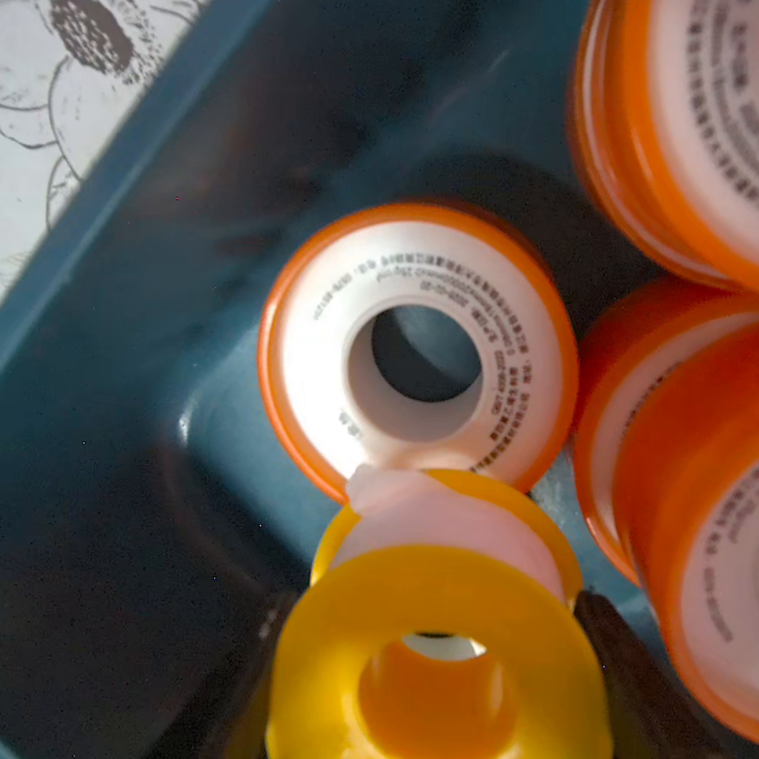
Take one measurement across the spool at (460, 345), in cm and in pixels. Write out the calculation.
True size ≈ 6.5 cm
Endpoints: (258, 360), (574, 338)
Apparent size = √((574 − 258)² + (360 − 338)²) = 317 px
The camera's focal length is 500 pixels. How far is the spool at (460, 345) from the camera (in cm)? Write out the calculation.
Distance = focal length × true size ÷ apparent size = 500 × 6.5 ÷ 317 = 10.3 cm
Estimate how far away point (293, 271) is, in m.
0.100
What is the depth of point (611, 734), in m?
0.074
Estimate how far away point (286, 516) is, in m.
0.151
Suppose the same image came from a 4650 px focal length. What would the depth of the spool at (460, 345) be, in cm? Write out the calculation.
Distance = focal length × true size ÷ apparent size = 4650 × 6.5 ÷ 317 = 95.3 cm
